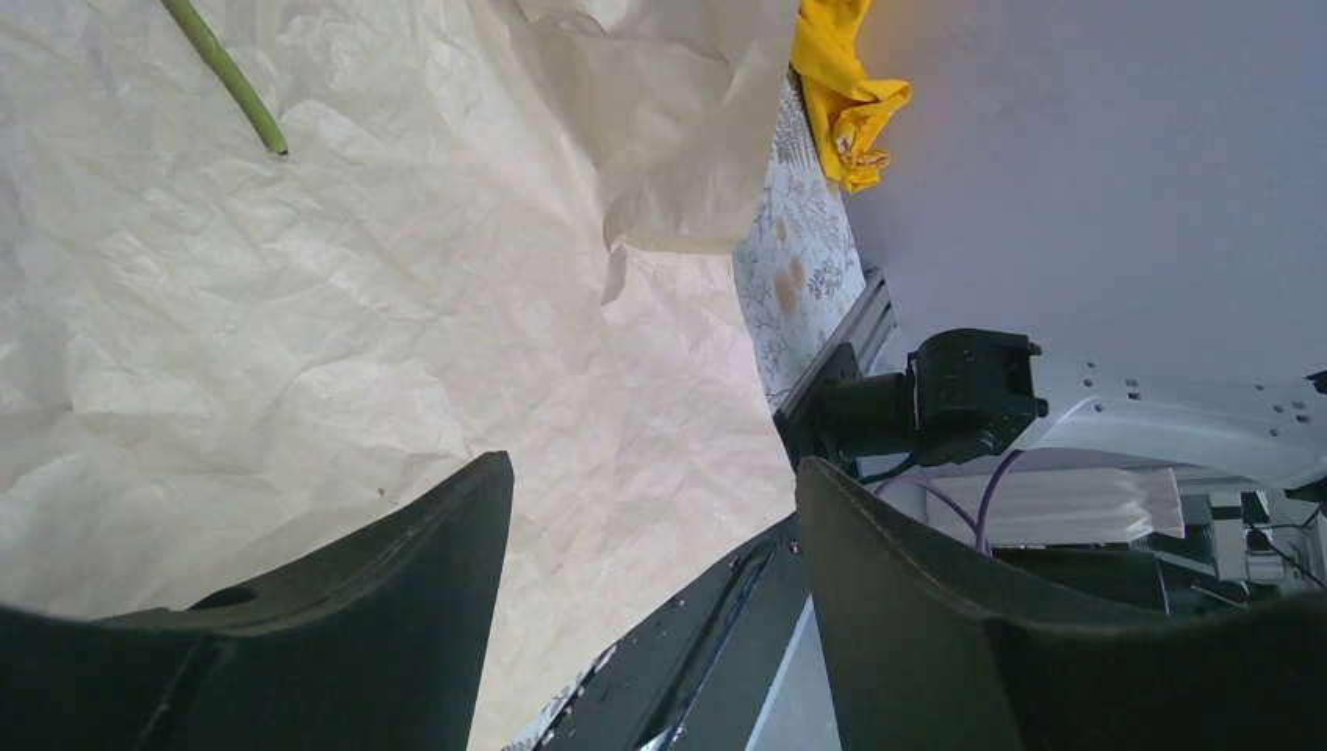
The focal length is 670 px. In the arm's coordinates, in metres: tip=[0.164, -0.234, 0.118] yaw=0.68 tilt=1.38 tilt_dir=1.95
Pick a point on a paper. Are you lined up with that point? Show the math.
Paper: at (388, 304)
Spot straight below the gripper: (372, 508)
Gap right in the image ~ -0.006 m, ignoring height (the point only appears right of the landing spot because of the viewpoint)
Gap up in the image ~ 0.066 m
Image right, in the arm's axes = (cos(yaw), sin(yaw)) = (cos(0.68), sin(0.68)) = (0.778, 0.629)
Image up, in the arm's axes = (-sin(yaw), cos(yaw)) = (-0.629, 0.778)
Move = gap right * image right + gap up * image up = -0.006 * (0.778, 0.629) + 0.066 * (-0.629, 0.778) = (-0.046, 0.048) m
New position = tip + move = (0.164, -0.234) + (-0.046, 0.048) = (0.118, -0.186) m
Distance to move = sqrt((-0.046)**2 + 0.048**2) = 0.066 m
Lined up (within 0.02 m)? 0.066 >= 0.02, so no
